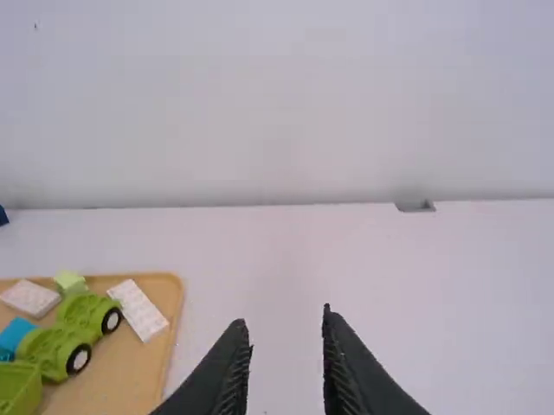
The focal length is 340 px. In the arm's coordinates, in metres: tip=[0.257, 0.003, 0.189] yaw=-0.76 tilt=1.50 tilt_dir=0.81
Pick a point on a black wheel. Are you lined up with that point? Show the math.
Black wheel: at (112, 319)
Going straight down, the gripper lands: below the image
Offset right in the image ≈ -0.190 m
Offset up in the image ≈ 0.194 m
Image right, in the arm's axes = (cos(yaw), sin(yaw)) = (cos(-0.76), sin(-0.76)) = (0.725, -0.689)
Image up, in the arm's axes = (-sin(yaw), cos(yaw)) = (0.689, 0.725)
Move = offset right * image right + offset up * image up = -0.190 * (0.725, -0.689) + 0.194 * (0.689, 0.725) = (-0.004, 0.272) m
New position = tip + move = (0.257, 0.003) + (-0.004, 0.272) = (0.253, 0.275) m
Length of the move = sqrt((-0.004)^2 + 0.272^2) = 0.272 m
Lined up (within 0.02 m)? 0.272 >= 0.02, so no
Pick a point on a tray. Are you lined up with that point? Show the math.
Tray: at (122, 382)
Going straight down, the gripper lands: below the image
Offset right in the image ≈ -0.157 m
Offset up in the image ≈ 0.131 m
Image right, in the arm's axes = (cos(yaw), sin(yaw)) = (cos(-0.76), sin(-0.76)) = (0.725, -0.689)
Image up, in the arm's axes = (-sin(yaw), cos(yaw)) = (0.689, 0.725)
Move = offset right * image right + offset up * image up = -0.157 * (0.725, -0.689) + 0.131 * (0.689, 0.725) = (-0.024, 0.203) m
New position = tip + move = (0.257, 0.003) + (-0.024, 0.203) = (0.233, 0.206) m
Length of the move = sqrt((-0.024)^2 + 0.203^2) = 0.204 m
Lined up (within 0.02 m)? 0.204 >= 0.02, so no
